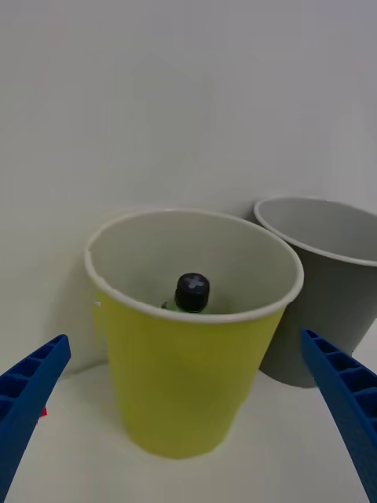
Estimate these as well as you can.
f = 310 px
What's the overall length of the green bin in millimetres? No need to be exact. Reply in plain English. The longest side of the green bin is approximately 254 mm.
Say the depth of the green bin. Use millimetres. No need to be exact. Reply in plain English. From the lens, the green bin is about 268 mm away.
